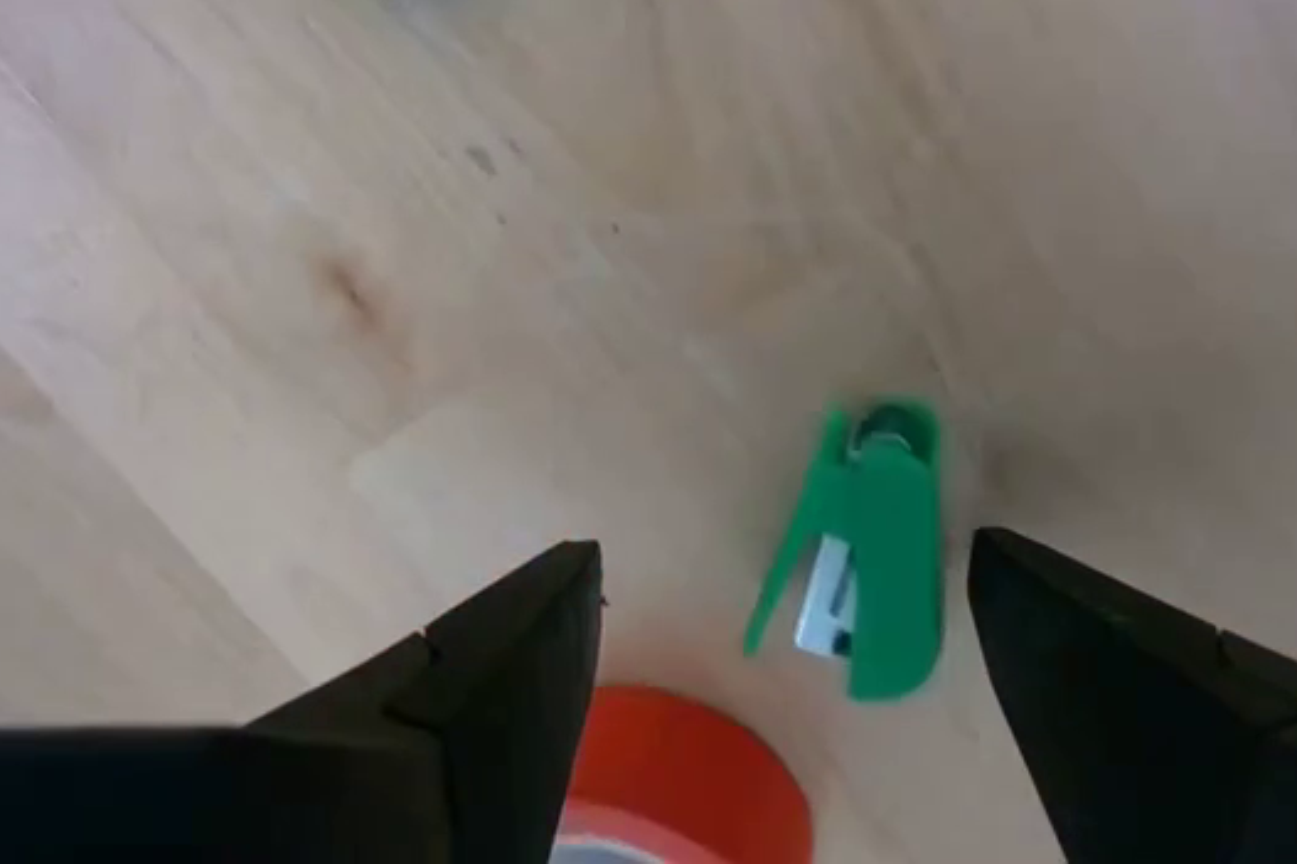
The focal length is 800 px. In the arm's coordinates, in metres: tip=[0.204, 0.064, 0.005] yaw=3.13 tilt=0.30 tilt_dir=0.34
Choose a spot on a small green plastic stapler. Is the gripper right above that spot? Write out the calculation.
Small green plastic stapler: pixel (874, 557)
Where the gripper would land: (798, 515)
Gap right in the picture ≈ 0.012 m
Gap up in the picture ≈ 0.003 m
Picture right, in the arm's axes = (cos(yaw), sin(yaw)) = (cos(3.13), sin(3.13)) = (-1.000, 0.012)
Picture up, in the arm's axes = (-sin(yaw), cos(yaw)) = (-0.012, -1.000)
Move = gap right × picture right + gap up × picture up = 0.012 × (-1.000, 0.012) + 0.003 × (-0.012, -1.000) = (-0.012, -0.003) m
New position = tip + move = (0.204, 0.064) + (-0.012, -0.003) = (0.192, 0.061) m
Distance to move = √((-0.012)² + (-0.003)²) = 0.012 m
Lined up (within 0.02 m)? 0.012 < 0.02, so yes
